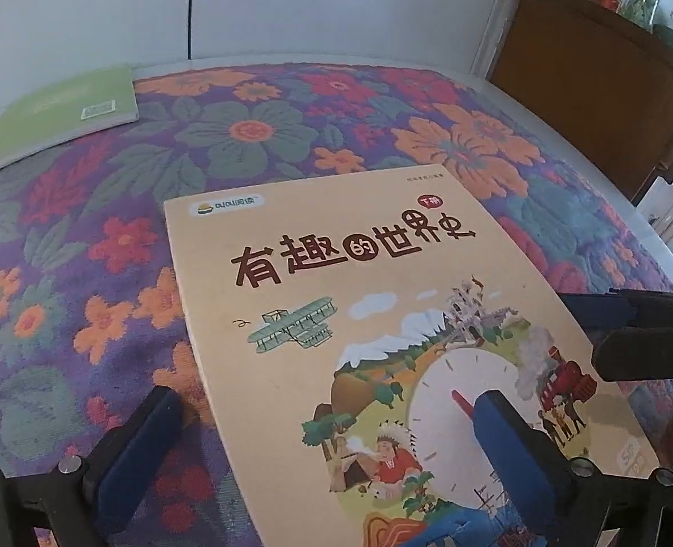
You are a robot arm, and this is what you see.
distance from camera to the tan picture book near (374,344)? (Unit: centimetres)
12.5 cm
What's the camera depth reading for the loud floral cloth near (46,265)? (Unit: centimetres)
12.2 cm
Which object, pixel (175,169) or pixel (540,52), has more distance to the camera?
pixel (540,52)
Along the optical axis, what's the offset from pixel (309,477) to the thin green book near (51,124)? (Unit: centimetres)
9.9 cm
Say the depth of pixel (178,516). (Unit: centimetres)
7.8 cm
